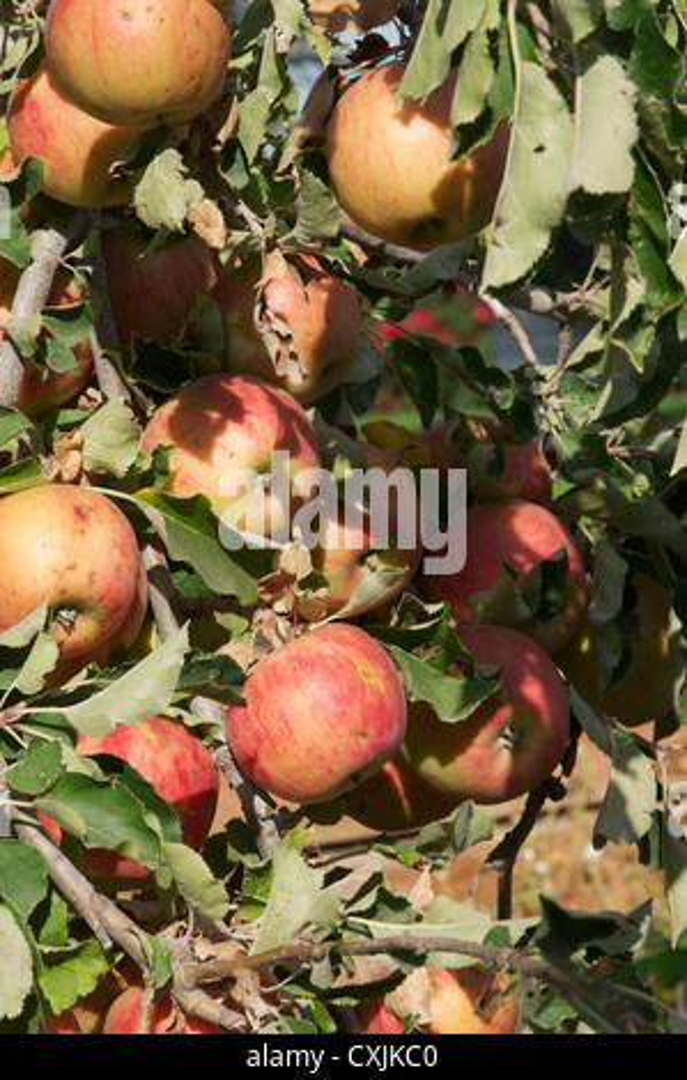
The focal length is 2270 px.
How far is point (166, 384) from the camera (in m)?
1.038
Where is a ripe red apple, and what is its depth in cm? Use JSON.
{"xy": [410, 164], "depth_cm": 97.7}
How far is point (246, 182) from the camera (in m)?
1.001
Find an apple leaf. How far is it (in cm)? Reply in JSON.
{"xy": [529, 180], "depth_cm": 85.3}
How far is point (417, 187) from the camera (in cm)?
98.1
